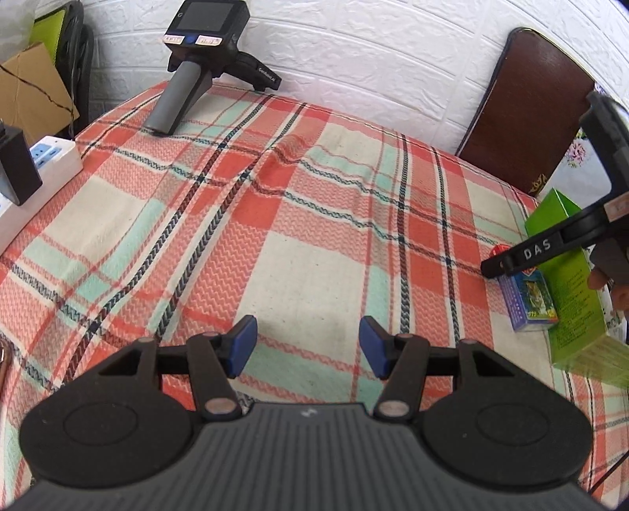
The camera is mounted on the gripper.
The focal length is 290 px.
the spot at pixel (464,360) depth (from camera) = 7.7 centimetres
the spot at pixel (399,164) range from camera = 31.8 centimetres
lens-to-spot at pixel (184,45) distance = 23.8 centimetres
estimated depth of the spot at pixel (541,254) = 17.5 centimetres
depth reading for the spot at pixel (148,353) = 8.0 centimetres
3D dist the spot at pixel (184,45) to the spot at pixel (148,353) = 31.3 centimetres
range to the spot at pixel (111,183) = 21.4 centimetres
